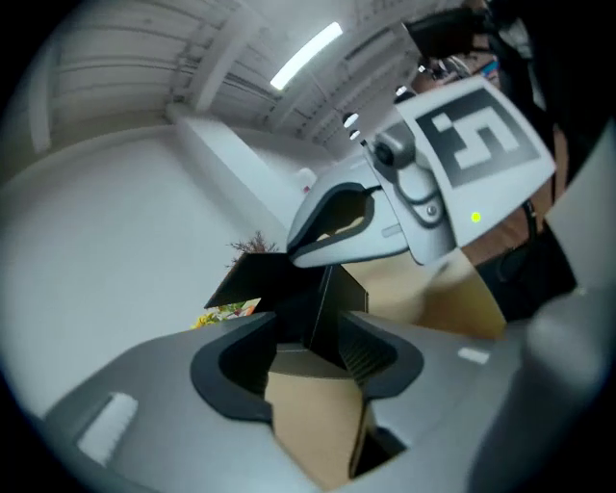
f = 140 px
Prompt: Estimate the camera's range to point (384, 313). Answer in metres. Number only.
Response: 0.172

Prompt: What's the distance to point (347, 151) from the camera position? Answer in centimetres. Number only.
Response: 398.8

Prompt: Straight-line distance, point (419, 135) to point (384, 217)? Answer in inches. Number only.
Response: 2.7

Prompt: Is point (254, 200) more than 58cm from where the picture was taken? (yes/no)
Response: Yes.

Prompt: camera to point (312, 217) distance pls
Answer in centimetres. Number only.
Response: 13.9

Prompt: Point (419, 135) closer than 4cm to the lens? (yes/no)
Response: No.

